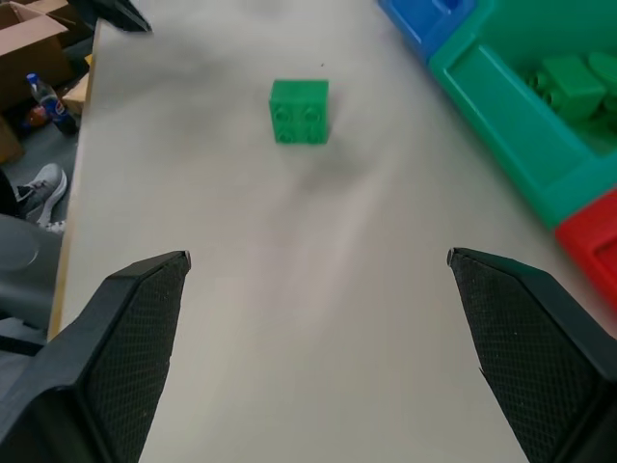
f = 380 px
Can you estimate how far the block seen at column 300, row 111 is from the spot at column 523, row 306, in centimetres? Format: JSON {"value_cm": 17.0}
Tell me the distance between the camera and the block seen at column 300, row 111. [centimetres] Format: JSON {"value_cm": 21.3}
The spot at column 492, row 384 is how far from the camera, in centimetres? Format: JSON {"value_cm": 8.1}
